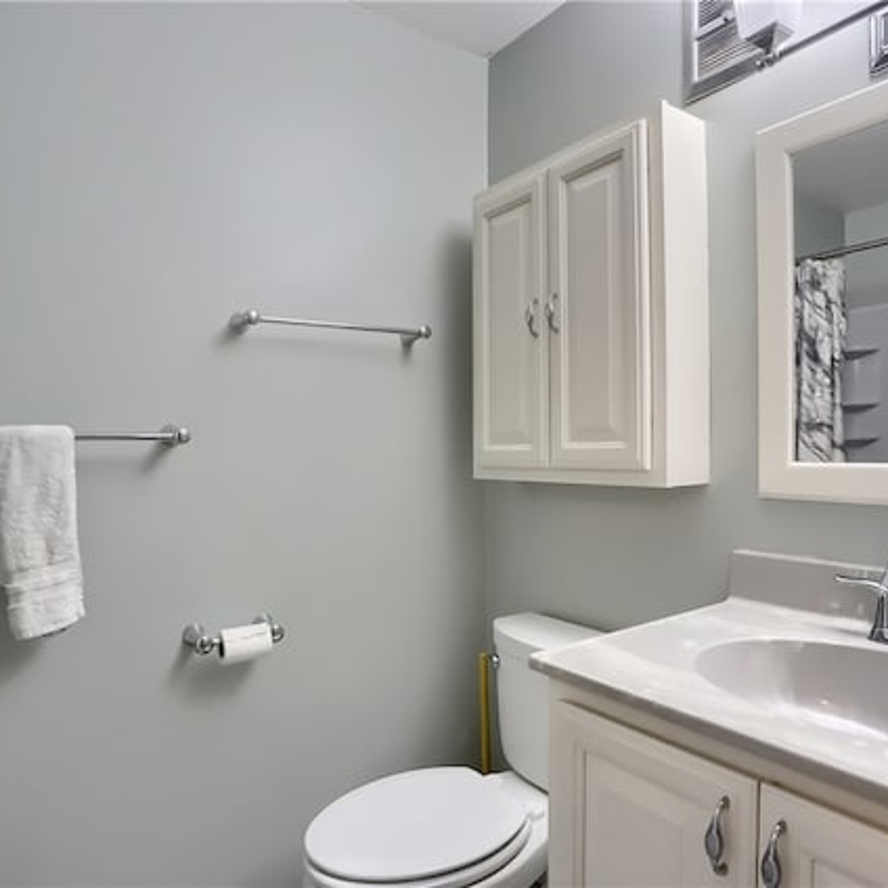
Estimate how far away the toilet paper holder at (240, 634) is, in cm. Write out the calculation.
Opposite edges: (181, 645), (284, 631)
Physical size ≈ 23.3 cm
Size in pixels = √((284 - 181)² + (645 - 631)²) = 104 px
Focal length ≈ 660 px
Distance from the camera = focal length × physical size / size in pixels = 660 × 23.3 / 104 = 147.9 cm
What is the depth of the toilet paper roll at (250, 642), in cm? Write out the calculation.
Opposite edges: (220, 647), (274, 637)
Physical size ≈ 12.4 cm
Size in pixels = √((274 - 220)² + (647 - 637)²) = 55 px
Distance from the camera = focal length × physical size / size in pixels = 660 × 12.4 / 55 = 148.8 cm
